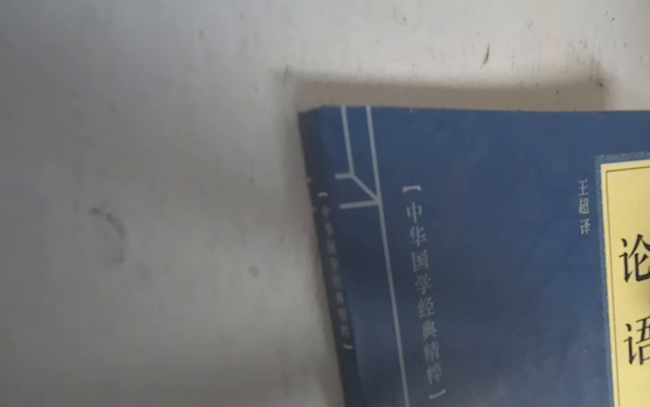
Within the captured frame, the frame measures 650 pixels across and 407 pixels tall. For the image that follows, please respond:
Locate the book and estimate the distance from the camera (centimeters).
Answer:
[497,319], 11.2 centimeters

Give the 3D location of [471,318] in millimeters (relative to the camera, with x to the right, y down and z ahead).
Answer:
(37, 28, 109)

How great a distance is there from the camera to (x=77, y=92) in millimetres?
86

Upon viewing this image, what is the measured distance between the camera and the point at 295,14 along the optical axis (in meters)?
0.10

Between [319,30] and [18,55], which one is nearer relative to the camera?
[18,55]

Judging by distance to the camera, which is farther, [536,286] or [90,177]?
[536,286]

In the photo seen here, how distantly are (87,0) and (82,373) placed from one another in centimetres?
5.4

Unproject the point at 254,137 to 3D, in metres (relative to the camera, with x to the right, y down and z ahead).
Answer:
(-0.012, -0.011, 0.098)

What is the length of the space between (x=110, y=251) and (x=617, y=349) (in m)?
0.14

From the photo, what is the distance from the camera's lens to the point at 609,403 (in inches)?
4.83

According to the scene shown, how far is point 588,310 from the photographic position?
4.80 inches

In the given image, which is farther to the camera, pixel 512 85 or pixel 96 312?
pixel 512 85

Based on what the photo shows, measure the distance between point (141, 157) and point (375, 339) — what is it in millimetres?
55

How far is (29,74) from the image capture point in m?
0.08

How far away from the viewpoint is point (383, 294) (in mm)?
102

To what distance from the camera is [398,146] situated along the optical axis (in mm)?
103

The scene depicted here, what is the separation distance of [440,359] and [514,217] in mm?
42

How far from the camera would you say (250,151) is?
0.10 m
